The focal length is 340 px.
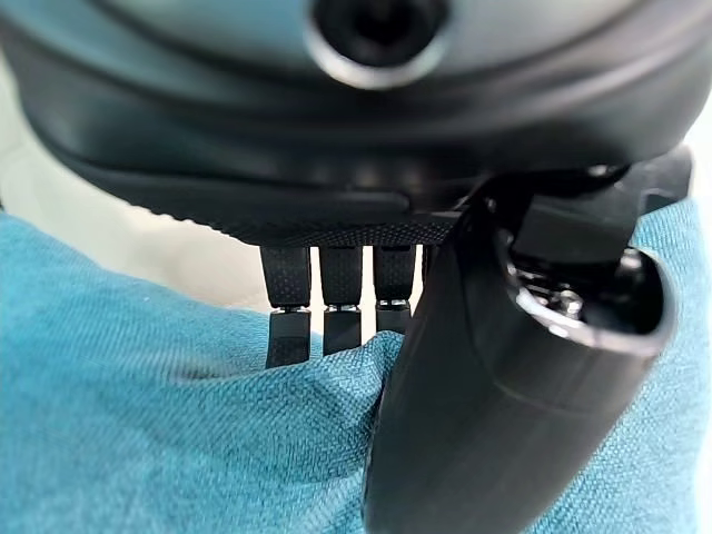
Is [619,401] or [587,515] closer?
[619,401]

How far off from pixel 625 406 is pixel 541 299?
0.090ft

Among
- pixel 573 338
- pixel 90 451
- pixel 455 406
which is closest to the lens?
pixel 573 338

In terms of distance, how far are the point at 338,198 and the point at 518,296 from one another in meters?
0.040

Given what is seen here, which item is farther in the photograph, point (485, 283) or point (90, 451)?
point (90, 451)

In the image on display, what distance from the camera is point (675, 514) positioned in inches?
4.05

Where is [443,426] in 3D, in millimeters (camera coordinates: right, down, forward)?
(17, 35, 81)

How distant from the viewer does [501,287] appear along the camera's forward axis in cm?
6.3

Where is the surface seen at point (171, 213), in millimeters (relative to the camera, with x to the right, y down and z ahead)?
(-42, -14, 71)

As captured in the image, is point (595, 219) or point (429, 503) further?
point (429, 503)

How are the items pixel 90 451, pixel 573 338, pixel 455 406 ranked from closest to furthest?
pixel 573 338 → pixel 455 406 → pixel 90 451

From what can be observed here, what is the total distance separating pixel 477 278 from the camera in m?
0.067

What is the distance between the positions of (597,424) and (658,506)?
68mm

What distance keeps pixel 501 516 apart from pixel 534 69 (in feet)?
0.318

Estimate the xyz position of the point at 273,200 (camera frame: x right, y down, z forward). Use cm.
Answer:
(-2.0, -1.6, 7.0)

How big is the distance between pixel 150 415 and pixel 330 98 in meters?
0.115

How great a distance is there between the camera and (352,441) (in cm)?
9.4

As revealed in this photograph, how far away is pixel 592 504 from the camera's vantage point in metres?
0.095

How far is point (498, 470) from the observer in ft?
0.257

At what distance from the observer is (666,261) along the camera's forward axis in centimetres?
11.9

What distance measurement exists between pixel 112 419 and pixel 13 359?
4.3cm

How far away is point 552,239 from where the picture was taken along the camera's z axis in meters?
0.063

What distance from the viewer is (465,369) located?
7.3 centimetres
